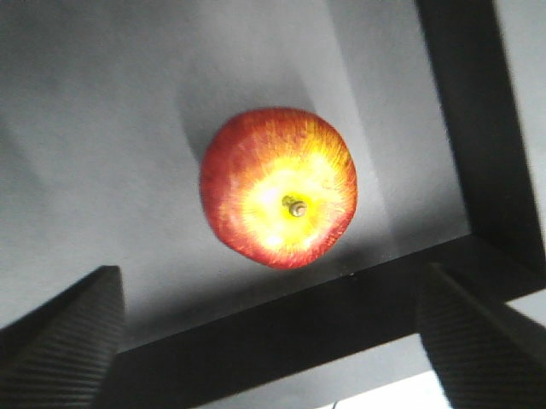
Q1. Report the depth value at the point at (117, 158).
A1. I'd say 24.3 centimetres.

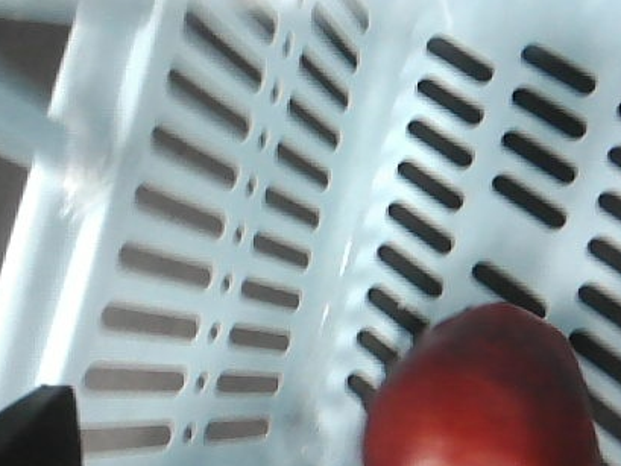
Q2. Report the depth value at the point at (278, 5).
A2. I'd say 25.5 centimetres.

